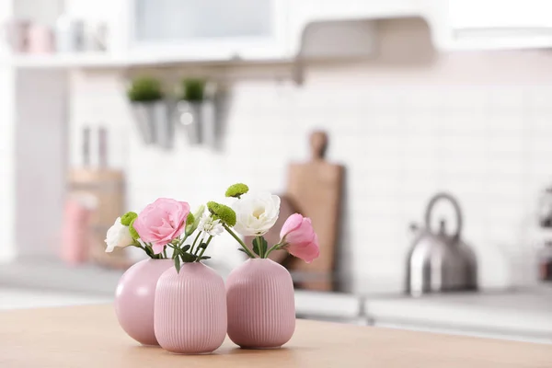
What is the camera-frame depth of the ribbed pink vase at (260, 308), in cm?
239.3
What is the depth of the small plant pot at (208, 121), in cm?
566.0
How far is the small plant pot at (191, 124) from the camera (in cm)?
568.1
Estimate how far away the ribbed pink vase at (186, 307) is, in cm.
230.7
